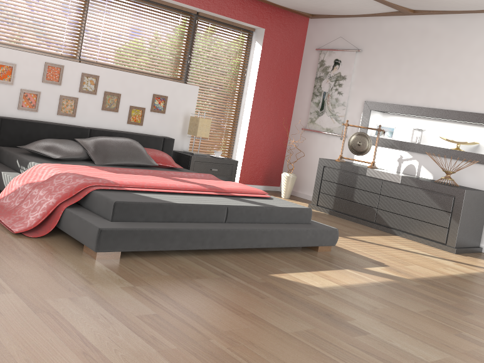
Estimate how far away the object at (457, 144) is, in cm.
595.6
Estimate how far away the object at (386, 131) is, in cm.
665.0
